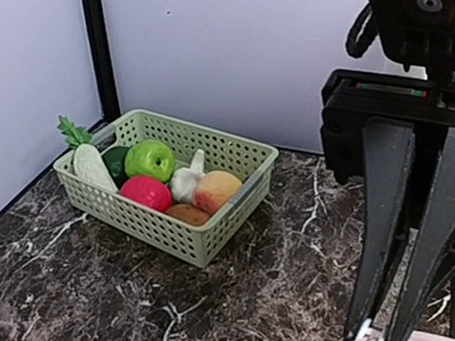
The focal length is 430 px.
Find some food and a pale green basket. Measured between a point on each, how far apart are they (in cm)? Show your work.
Food: at (148, 158), depth ≈ 65.3 cm
Pale green basket: at (240, 157), depth ≈ 68.2 cm
Gap in the image plane ≈ 14.2 cm
Depth gap = 68.2 − 65.3 = 2.9 cm
Distance = √(gap in the image plane² + depth gap²) = √(14.2² + 2.9²) = 14.5 cm
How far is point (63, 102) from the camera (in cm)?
84.9
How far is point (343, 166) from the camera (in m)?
0.191
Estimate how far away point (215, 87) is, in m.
0.867
